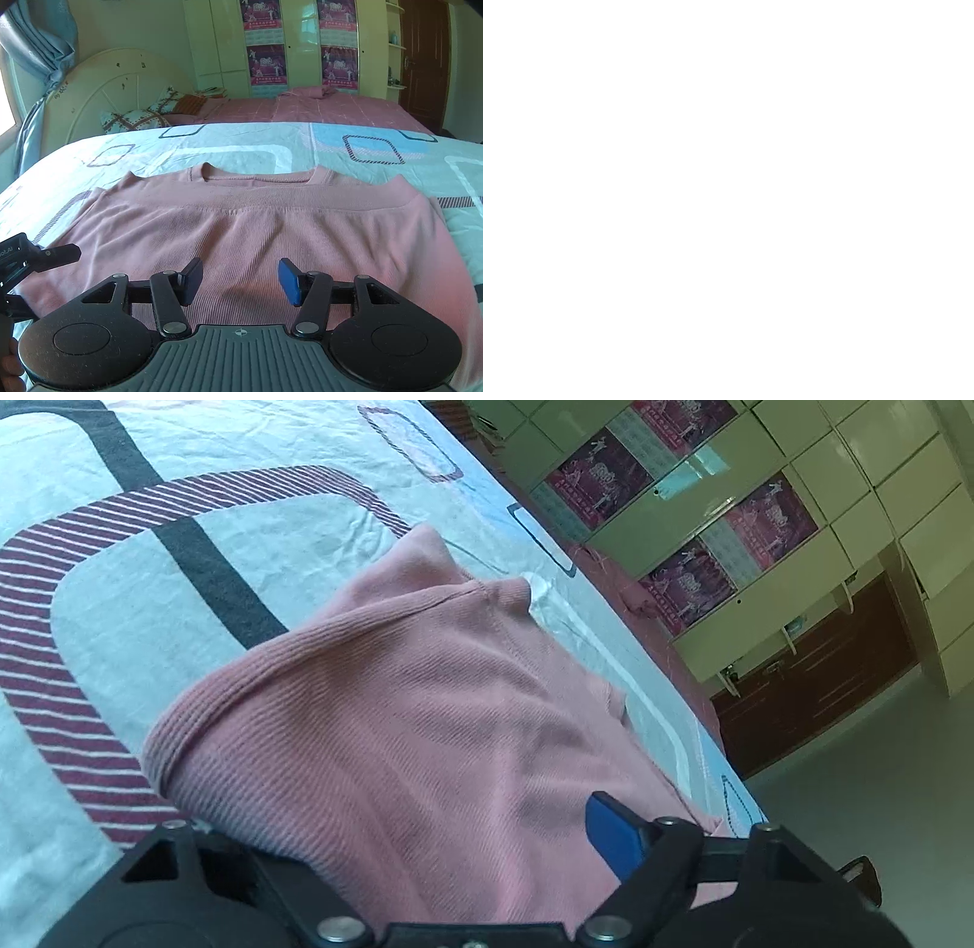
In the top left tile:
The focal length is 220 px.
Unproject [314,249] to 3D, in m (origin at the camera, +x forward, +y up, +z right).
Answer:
(0.197, -0.037, 0.067)

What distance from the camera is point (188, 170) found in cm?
34.2

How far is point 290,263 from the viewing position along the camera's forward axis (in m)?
0.12

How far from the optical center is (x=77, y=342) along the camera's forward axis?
0.132ft

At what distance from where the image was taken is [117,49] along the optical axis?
1033 mm

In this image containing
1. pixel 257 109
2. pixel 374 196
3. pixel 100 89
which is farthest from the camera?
pixel 257 109

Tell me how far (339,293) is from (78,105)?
1.36 metres

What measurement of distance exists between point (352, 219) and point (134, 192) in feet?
0.98

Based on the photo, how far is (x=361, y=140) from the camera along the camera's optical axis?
14.97 inches

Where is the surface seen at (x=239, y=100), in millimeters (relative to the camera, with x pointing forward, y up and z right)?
(1776, 928, -9)

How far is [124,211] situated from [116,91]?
1.32m

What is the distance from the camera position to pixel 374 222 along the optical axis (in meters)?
0.22

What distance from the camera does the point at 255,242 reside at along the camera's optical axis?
21.0 centimetres

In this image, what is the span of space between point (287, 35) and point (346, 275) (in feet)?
7.75

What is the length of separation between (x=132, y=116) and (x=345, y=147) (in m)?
1.24

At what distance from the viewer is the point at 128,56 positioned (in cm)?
114.1

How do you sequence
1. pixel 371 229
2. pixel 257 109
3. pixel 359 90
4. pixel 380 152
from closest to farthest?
pixel 371 229 → pixel 380 152 → pixel 257 109 → pixel 359 90

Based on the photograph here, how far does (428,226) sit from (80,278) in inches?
15.82

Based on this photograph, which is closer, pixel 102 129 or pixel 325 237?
pixel 325 237

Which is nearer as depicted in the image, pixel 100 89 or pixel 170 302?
pixel 170 302

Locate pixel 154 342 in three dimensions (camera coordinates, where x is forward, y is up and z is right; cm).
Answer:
(5.1, -3.7, -2.4)

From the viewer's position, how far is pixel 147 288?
0.09 metres

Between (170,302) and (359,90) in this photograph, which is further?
(359,90)
